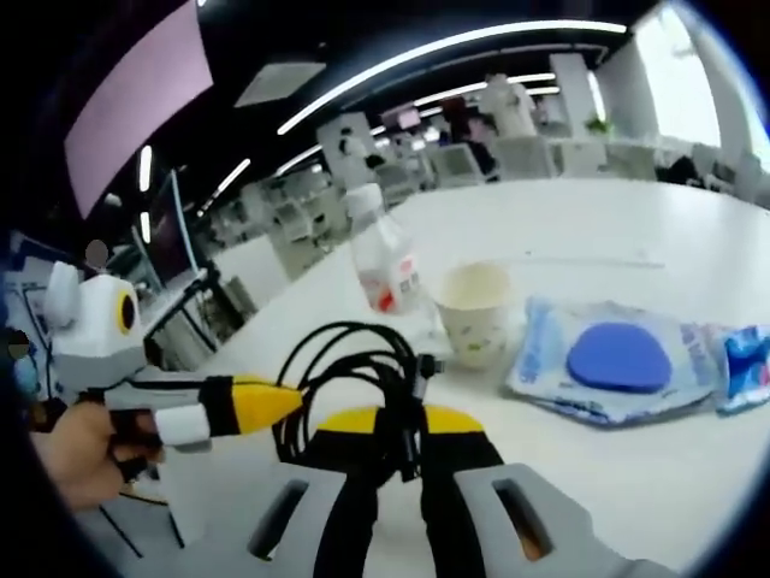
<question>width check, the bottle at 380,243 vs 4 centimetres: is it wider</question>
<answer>Yes.</answer>
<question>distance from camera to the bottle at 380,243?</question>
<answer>20.8 centimetres.</answer>
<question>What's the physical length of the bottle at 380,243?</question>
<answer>11.5 centimetres.</answer>
